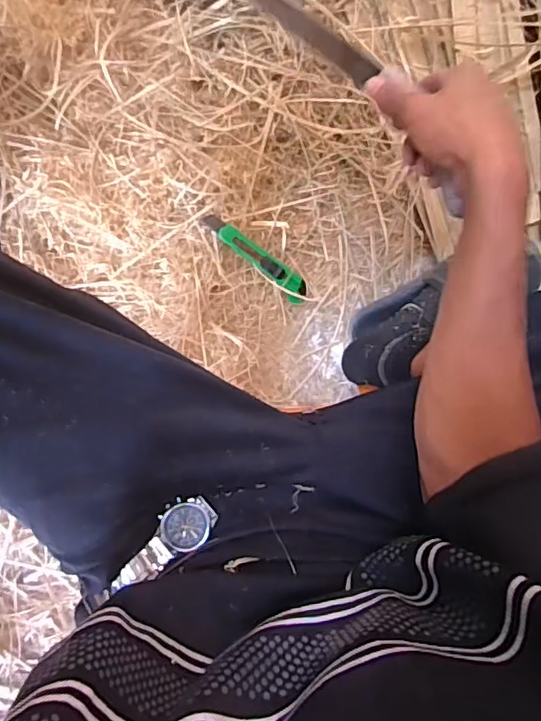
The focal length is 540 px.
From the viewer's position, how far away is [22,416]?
0.343 meters

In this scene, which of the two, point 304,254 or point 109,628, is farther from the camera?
point 304,254

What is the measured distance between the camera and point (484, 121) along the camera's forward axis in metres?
0.341

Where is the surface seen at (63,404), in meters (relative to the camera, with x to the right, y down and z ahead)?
(-0.134, 0.028, 0.349)

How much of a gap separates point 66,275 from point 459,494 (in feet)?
2.004

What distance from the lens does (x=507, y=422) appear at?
35.3cm

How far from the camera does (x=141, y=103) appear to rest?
26.41 inches

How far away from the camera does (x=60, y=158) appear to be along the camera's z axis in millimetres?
687

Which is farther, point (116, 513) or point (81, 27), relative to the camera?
point (81, 27)

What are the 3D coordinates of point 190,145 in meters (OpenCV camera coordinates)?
(-0.100, -0.267, 0.669)

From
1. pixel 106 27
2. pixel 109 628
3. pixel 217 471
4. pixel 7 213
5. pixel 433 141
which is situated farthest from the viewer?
pixel 7 213

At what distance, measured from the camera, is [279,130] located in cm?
67.2

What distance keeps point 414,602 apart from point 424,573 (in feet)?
0.061

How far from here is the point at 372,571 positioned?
36.0 centimetres

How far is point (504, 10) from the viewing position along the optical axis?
58.3 cm

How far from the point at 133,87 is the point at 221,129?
0.414ft

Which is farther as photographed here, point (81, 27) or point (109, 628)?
point (81, 27)

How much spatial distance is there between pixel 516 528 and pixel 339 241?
490 mm

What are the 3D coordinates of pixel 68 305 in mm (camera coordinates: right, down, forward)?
(-131, -36, 349)

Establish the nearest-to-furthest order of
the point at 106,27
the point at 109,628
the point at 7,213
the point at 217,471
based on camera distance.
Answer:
1. the point at 109,628
2. the point at 217,471
3. the point at 106,27
4. the point at 7,213

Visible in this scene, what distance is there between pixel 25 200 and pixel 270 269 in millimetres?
345

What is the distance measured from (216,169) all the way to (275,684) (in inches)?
22.57

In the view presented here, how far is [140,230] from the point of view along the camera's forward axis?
0.702m
